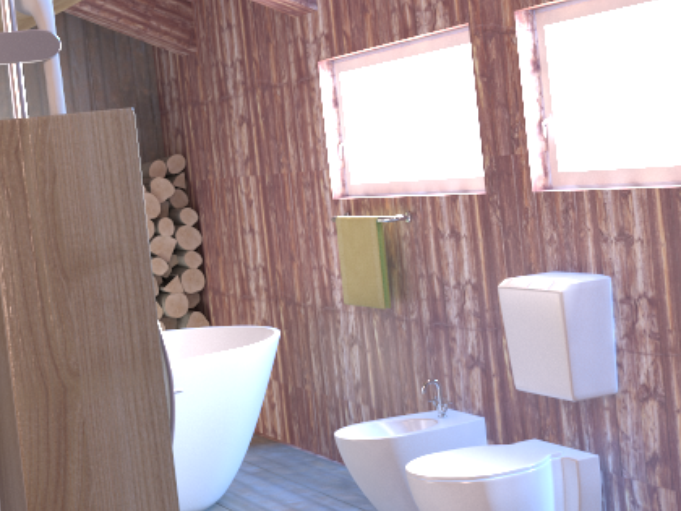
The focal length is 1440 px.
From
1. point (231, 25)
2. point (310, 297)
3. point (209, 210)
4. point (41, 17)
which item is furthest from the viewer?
point (209, 210)

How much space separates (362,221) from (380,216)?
120 millimetres

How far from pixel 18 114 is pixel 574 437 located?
2.63 m

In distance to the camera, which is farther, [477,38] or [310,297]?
[310,297]

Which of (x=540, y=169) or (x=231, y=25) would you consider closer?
(x=540, y=169)

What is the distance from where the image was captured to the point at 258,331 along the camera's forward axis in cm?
614

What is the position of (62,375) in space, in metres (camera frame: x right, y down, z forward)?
(-0.45, 0.20, 2.32)

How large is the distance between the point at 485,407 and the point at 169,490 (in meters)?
2.88

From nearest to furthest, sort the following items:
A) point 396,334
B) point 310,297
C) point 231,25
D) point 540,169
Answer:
point 540,169
point 396,334
point 310,297
point 231,25

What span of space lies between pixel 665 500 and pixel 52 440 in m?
2.46

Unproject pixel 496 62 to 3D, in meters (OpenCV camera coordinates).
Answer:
(0.51, -0.64, 4.79)

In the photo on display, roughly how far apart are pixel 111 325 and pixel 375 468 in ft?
9.10

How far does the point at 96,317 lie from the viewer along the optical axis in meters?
2.34

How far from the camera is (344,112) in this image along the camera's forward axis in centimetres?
605

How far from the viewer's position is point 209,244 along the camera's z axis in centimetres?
760

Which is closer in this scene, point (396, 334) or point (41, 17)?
point (41, 17)

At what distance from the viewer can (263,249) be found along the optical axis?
6904 millimetres

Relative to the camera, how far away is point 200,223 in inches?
303

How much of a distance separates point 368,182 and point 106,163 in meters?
3.63

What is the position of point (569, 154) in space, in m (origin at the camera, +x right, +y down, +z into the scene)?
(0.74, -0.33, 4.76)

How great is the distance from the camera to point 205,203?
24.9 ft

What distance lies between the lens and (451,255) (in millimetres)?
5243

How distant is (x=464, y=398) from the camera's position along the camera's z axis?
529cm
